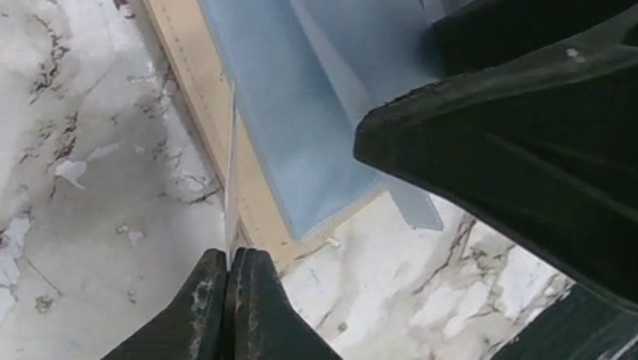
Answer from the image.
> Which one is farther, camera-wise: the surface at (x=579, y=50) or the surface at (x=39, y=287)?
the surface at (x=39, y=287)
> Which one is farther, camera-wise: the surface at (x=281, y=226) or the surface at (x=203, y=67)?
the surface at (x=281, y=226)
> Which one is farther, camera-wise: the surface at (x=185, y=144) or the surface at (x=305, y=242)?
the surface at (x=305, y=242)
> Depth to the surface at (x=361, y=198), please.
24.0 cm
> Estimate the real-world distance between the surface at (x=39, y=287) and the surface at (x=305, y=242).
8.6 cm
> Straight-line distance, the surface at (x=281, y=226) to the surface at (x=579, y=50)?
11.3 cm
